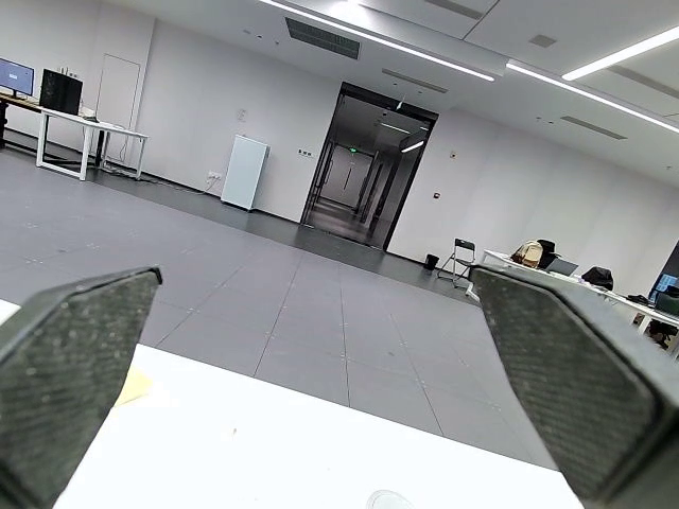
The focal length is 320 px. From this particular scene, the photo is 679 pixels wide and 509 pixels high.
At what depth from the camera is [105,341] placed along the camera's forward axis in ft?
0.266

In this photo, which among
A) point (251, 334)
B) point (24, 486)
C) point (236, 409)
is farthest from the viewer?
point (251, 334)

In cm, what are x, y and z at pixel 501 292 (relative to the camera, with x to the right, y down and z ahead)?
(4.5, 0.8, 8.6)

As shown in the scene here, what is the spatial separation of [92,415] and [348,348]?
73.64 inches

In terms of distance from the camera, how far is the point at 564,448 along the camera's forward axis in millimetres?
72

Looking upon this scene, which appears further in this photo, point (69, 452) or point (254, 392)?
point (254, 392)

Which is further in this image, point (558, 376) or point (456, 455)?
point (456, 455)

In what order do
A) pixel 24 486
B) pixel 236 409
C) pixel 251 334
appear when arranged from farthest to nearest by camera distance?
pixel 251 334 → pixel 236 409 → pixel 24 486

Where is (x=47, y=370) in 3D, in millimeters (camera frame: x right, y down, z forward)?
(-61, 23, 68)

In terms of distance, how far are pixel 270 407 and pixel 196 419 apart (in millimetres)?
84

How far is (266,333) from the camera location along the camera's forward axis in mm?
1747

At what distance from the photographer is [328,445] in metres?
0.367

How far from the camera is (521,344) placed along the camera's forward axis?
8.0 cm

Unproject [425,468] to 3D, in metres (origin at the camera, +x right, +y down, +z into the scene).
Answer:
(0.110, 0.242, 0.382)

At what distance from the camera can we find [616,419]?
0.203 feet

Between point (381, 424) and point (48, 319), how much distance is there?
0.437m

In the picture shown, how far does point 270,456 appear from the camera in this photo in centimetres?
33.4

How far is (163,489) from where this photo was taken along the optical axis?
27.6 centimetres

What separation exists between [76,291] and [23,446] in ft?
0.109

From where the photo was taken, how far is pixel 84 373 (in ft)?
0.249

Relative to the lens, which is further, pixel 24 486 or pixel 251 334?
pixel 251 334

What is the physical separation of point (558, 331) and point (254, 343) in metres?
1.658

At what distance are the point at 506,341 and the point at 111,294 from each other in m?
0.103
